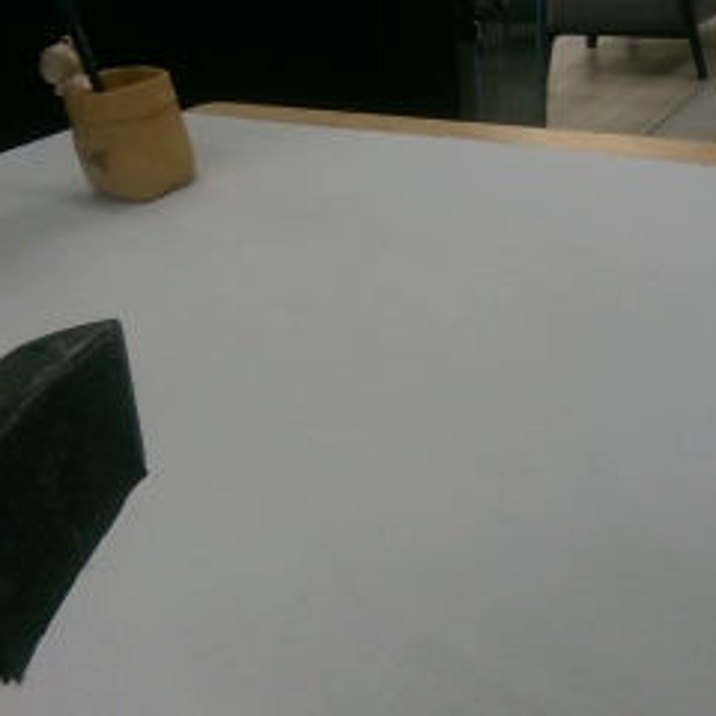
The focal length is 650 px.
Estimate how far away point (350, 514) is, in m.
0.21
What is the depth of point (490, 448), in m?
0.23
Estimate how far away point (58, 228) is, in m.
0.45
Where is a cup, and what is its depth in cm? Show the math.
Position in the image: (135, 132)
Edges: (75, 152), (180, 117)
Size in pixels = √((180 − 75)² + (152 − 117)²) = 111 px
Physical size ≈ 7.8 cm
Depth = focal length × physical size / size in pixels = 650 × 7.8 / 111 = 45.7 cm
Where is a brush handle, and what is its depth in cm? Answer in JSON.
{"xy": [82, 55], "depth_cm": 43.8}
